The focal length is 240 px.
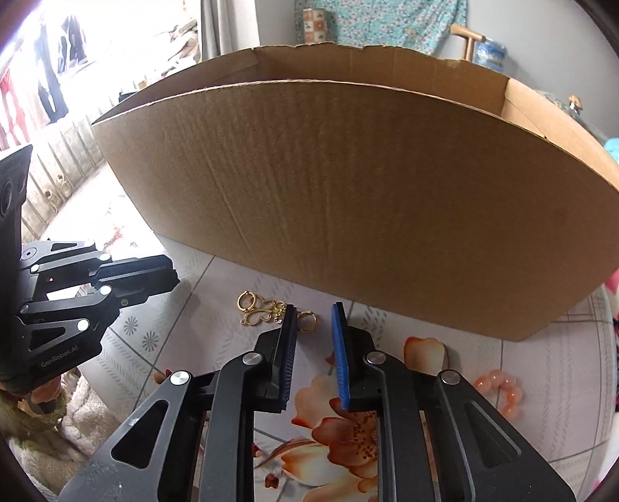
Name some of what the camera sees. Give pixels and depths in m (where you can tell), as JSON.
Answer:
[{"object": "box", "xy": [350, 185]}, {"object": "table", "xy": [185, 310], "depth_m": 0.135}]

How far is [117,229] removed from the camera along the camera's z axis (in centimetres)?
18.0

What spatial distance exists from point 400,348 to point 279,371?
0.08 metres

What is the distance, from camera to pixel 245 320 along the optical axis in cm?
13.2

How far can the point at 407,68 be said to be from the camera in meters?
0.17

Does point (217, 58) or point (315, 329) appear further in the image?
point (217, 58)

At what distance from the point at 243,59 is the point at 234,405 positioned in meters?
0.29

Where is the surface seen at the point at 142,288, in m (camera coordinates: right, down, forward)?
(-0.098, 0.022, 0.116)

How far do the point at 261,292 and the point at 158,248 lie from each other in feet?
0.32

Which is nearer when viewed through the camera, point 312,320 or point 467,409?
point 467,409

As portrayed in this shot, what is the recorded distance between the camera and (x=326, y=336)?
125 millimetres

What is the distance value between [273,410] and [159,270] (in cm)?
10.9

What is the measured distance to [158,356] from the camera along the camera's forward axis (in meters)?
0.12

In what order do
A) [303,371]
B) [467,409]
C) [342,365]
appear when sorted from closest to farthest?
1. [467,409]
2. [342,365]
3. [303,371]

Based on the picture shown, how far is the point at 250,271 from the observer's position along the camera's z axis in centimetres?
15.4

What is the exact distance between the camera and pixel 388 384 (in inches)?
2.43

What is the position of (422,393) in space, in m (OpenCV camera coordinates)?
(0.037, 0.046, 0.063)

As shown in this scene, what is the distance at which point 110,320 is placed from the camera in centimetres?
9.2
